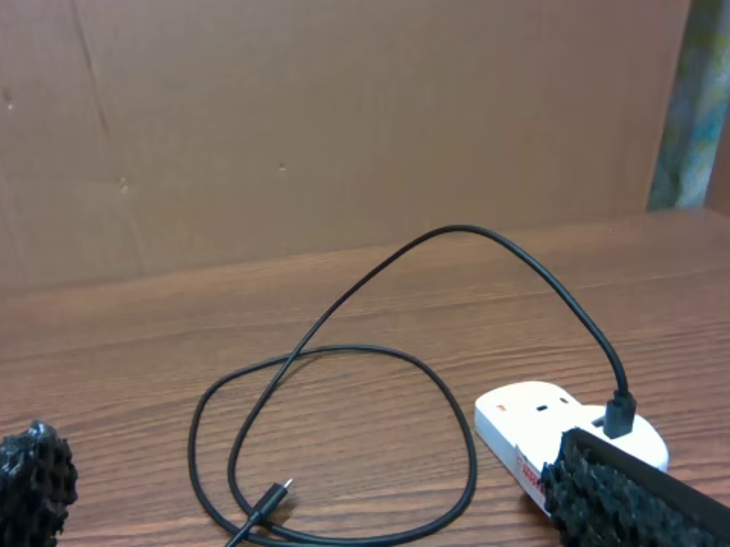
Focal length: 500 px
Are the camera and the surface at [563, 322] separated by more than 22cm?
Yes
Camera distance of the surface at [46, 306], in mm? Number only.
550
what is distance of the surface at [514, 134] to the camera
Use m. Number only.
0.617
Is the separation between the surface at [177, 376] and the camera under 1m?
Yes
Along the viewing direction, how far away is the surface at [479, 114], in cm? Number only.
60.0
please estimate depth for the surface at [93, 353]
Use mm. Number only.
457
